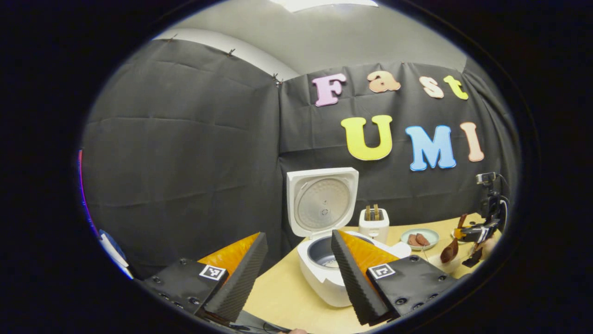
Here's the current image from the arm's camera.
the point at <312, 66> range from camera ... 94.5 inches
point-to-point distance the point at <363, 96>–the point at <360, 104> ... 3.5 inches
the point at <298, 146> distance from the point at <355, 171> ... 28.2 inches
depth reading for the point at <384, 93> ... 31.5 inches
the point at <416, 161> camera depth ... 27.6 inches
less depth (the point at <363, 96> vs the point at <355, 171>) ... the point at <355, 171>
